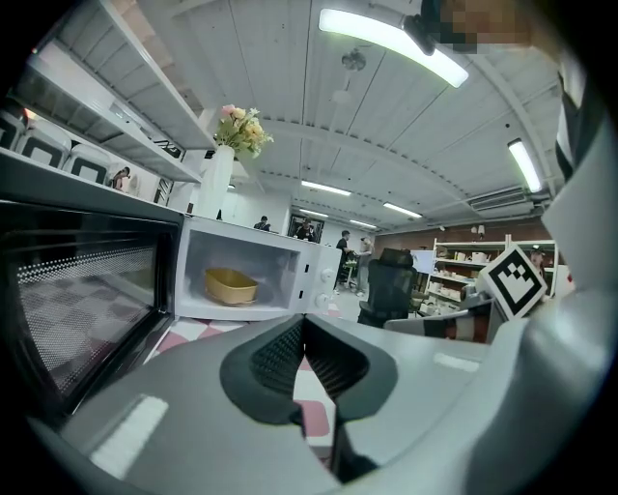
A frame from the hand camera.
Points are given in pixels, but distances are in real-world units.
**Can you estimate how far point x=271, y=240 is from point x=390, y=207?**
3.92m

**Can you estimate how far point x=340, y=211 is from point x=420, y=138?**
2.95m

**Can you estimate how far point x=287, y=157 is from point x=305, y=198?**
1.44m

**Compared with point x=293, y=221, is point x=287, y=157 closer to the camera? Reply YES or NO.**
YES

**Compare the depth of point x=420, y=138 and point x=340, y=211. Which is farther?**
point x=340, y=211

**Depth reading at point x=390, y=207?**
3.41m

